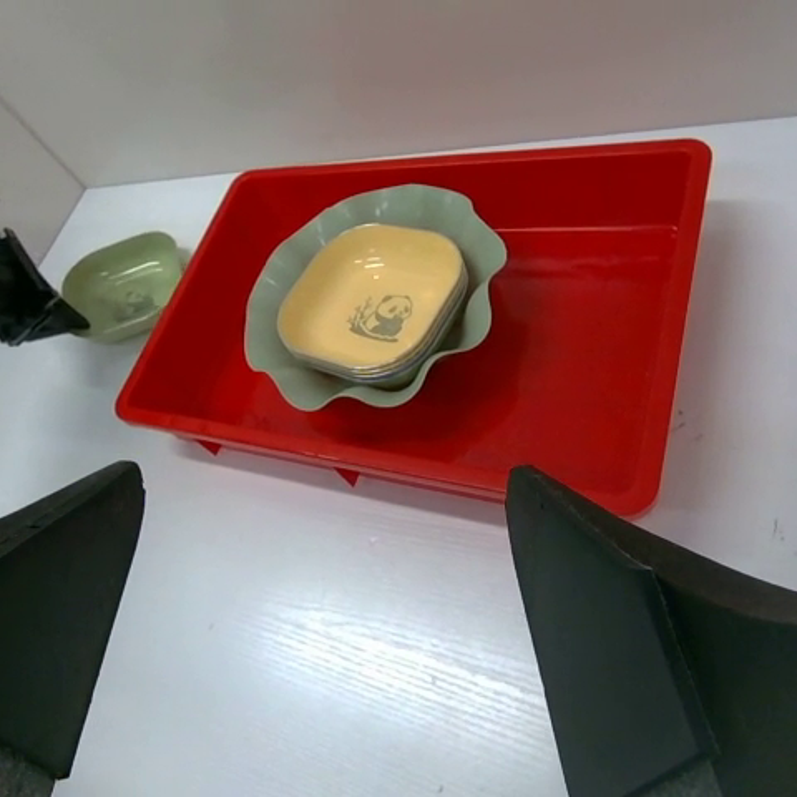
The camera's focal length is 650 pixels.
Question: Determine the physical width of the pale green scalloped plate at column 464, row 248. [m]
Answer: 0.21 m

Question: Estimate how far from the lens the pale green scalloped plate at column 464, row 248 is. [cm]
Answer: 53 cm

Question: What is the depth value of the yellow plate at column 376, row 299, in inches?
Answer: 22 in

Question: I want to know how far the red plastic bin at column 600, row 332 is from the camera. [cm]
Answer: 50 cm

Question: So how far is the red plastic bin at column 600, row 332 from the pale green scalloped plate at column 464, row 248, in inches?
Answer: 5 in

